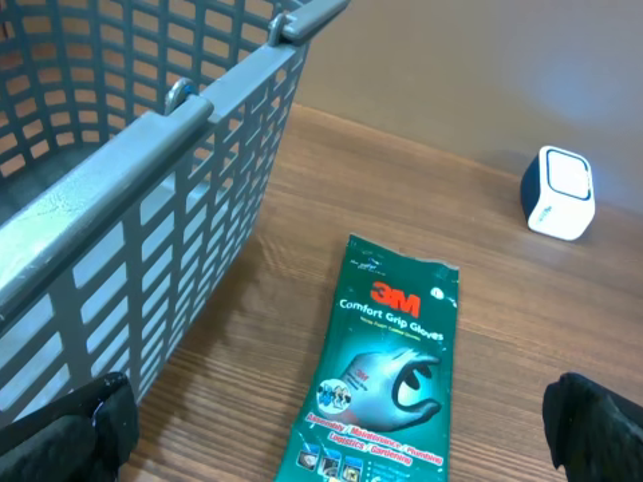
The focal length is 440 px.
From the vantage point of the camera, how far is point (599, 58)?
60.1 centimetres

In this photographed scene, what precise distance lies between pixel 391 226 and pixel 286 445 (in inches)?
12.24

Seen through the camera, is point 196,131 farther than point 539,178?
No

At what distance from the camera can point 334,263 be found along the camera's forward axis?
1.647 feet

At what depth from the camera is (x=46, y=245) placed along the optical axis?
9.9cm

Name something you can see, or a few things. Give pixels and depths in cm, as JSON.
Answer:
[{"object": "packet", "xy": [379, 362], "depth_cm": 40.2}]

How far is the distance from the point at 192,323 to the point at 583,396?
340 millimetres

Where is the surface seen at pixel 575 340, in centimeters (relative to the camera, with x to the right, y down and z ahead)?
(30.4, 11.9, 49.9)

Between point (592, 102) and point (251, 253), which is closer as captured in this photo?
point (251, 253)

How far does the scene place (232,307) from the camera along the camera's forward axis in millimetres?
432

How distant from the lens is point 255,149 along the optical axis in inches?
11.40

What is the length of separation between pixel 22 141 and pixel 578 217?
27.19 inches

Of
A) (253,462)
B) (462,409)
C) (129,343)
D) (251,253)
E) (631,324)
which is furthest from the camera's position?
(631,324)

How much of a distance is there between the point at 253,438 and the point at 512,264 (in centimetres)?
40.3

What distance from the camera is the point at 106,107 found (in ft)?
1.573

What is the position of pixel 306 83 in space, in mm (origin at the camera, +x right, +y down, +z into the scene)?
(-24, -260, 721)

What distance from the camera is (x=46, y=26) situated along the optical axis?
43.4 cm

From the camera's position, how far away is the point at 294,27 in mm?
224
